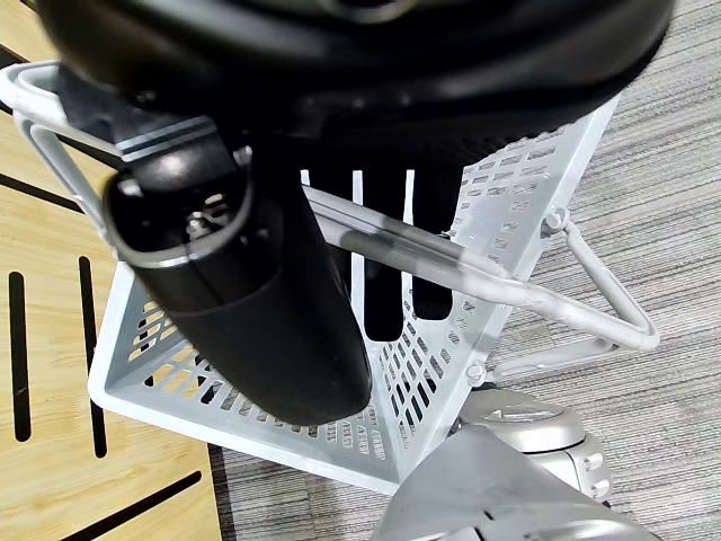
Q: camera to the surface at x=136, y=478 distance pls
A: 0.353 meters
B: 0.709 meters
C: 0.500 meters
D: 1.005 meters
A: C
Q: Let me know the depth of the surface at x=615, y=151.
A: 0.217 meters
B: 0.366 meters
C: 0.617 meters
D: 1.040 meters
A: C
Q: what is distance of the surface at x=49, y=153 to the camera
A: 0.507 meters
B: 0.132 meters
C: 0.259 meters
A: B
